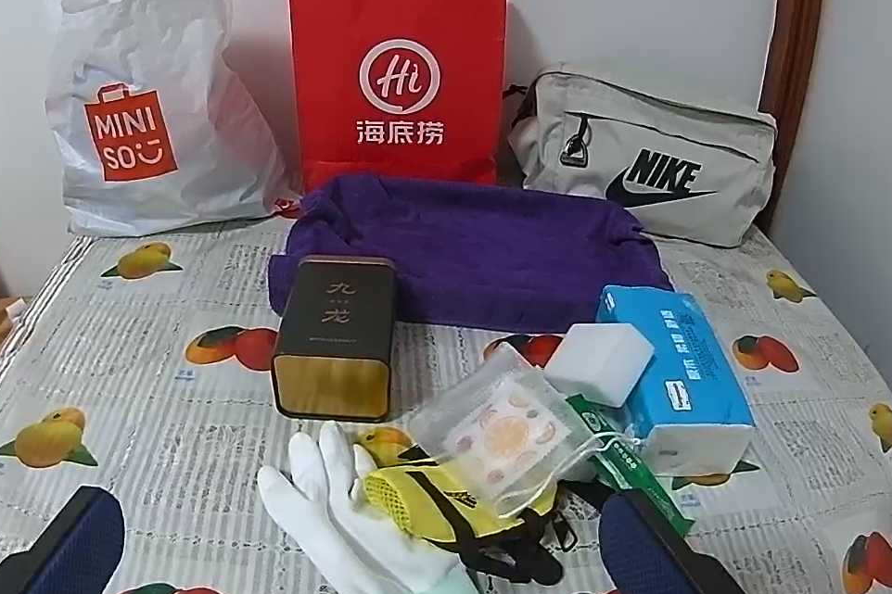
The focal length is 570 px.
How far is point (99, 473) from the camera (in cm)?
35.9
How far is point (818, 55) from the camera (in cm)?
57.8
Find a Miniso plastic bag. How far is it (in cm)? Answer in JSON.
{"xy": [142, 94], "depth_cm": 47.9}
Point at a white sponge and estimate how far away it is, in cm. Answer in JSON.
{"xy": [601, 360], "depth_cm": 35.6}
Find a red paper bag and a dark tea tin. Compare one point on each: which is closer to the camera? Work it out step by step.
Red paper bag: pixel (397, 67), depth ≈ 55.7 cm
Dark tea tin: pixel (337, 335), depth ≈ 38.2 cm
Depths: 38.2 < 55.7
Closer: dark tea tin
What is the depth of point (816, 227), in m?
0.656
